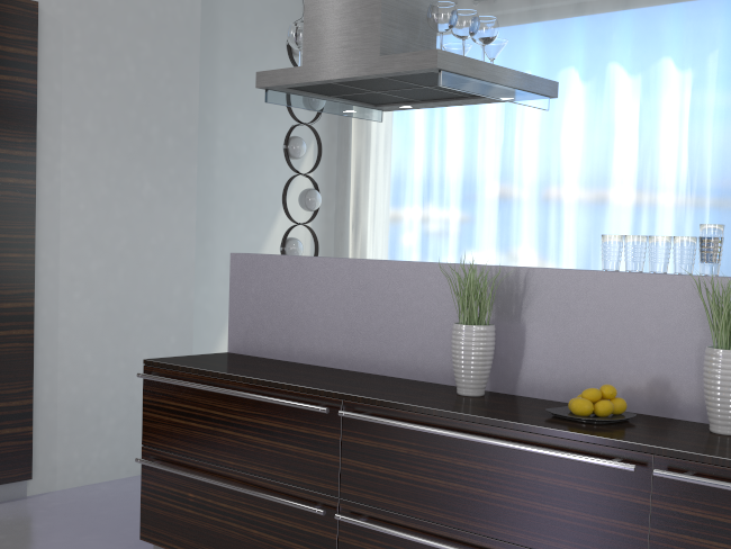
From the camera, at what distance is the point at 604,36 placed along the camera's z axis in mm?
6503

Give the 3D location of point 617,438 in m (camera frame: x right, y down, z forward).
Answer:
(0.69, 0.45, 2.77)

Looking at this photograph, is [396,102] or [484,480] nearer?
[484,480]

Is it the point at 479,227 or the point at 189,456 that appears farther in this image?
the point at 479,227

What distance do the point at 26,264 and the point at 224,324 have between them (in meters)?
2.42

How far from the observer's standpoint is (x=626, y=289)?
127 inches

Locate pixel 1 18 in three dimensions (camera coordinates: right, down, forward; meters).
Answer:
(-1.75, -1.23, 4.75)

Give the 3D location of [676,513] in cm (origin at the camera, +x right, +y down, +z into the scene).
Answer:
(82, 63, 264)

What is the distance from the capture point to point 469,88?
3983mm

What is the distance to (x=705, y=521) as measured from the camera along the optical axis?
8.51ft

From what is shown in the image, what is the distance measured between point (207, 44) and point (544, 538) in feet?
16.3

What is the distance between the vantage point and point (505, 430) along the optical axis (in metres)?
2.97

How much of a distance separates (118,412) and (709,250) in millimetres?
3483

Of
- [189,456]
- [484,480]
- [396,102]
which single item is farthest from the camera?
[396,102]

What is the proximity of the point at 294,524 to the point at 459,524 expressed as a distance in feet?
2.36

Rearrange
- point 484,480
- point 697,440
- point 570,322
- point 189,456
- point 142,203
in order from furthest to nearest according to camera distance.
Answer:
1. point 142,203
2. point 189,456
3. point 570,322
4. point 484,480
5. point 697,440

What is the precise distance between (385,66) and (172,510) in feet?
6.43

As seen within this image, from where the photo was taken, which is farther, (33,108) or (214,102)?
(214,102)

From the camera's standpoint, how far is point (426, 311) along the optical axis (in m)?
3.74

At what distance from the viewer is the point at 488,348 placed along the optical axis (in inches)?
134

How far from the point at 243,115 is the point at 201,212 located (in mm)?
807

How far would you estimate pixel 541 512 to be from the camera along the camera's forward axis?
2897 mm

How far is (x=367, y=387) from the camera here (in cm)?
354
